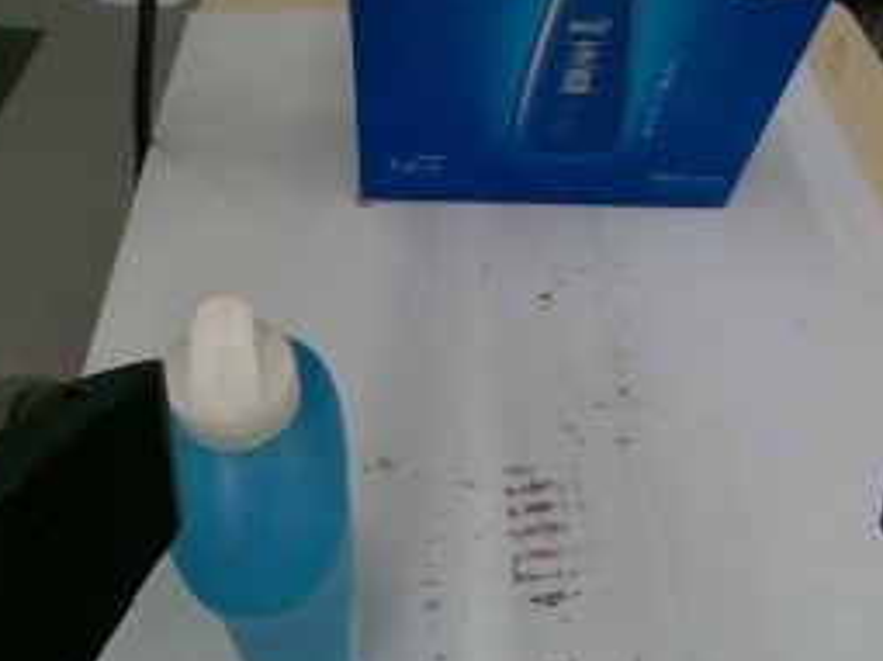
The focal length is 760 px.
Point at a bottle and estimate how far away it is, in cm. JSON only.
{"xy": [264, 541], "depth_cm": 19.4}
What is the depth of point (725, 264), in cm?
47.9
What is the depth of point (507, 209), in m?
0.494
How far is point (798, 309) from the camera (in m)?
0.461
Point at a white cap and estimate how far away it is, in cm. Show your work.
Pixel: (233, 385)
Edge pixels: (183, 340), (285, 424)
Size in the image = √((285 - 183)² + (424 - 340)²) = 132 px
Real size ≈ 3.2 cm
Depth = focal length · real size / size in the image = 760 · 3.2 / 132 = 18.4 cm
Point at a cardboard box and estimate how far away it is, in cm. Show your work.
Pixel: (576, 57)
Edge pixels: (358, 69), (791, 69)
Size in the image = 791 - 358 = 433 px
Real size ≈ 24.0 cm
Depth = focal length · real size / size in the image = 760 · 24.0 / 433 = 42.1 cm
